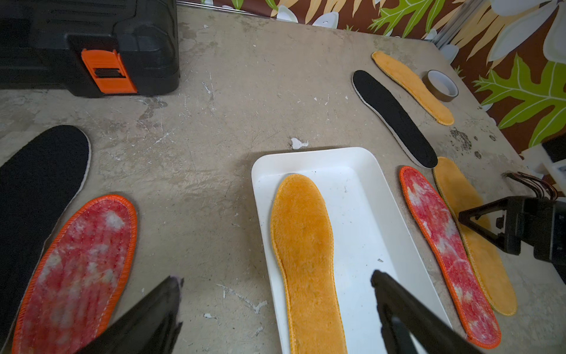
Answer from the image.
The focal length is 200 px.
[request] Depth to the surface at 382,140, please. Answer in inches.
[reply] Somewhere near 14.7in.
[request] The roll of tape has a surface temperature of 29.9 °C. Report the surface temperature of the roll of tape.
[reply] 29.9 °C
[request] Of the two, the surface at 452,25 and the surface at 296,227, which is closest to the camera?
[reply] Looks like the surface at 296,227.
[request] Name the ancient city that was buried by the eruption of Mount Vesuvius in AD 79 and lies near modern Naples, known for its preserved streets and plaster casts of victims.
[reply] Pompeii
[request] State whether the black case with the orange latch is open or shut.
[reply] Shut
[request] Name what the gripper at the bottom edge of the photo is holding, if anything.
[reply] Nothing
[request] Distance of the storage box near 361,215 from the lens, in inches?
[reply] The camera is 11.4in from the storage box near 361,215.
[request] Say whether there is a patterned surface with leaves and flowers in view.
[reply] Yes, a leaf and flower pattern is visible along the top and right.
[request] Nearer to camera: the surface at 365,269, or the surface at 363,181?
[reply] The surface at 365,269 is in front.
